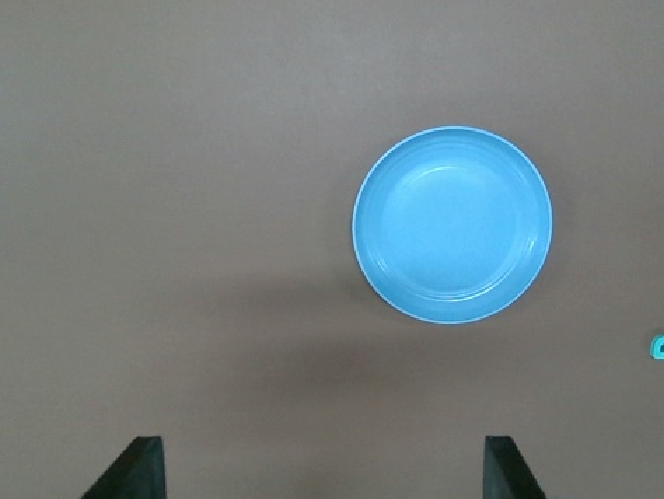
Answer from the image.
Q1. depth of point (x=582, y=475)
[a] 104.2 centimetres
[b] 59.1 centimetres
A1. b

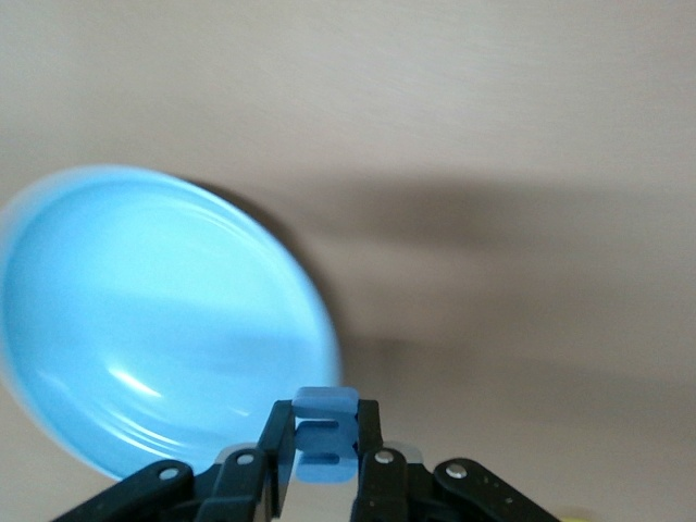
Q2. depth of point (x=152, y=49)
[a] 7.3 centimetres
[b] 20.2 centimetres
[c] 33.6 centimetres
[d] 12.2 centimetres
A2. b

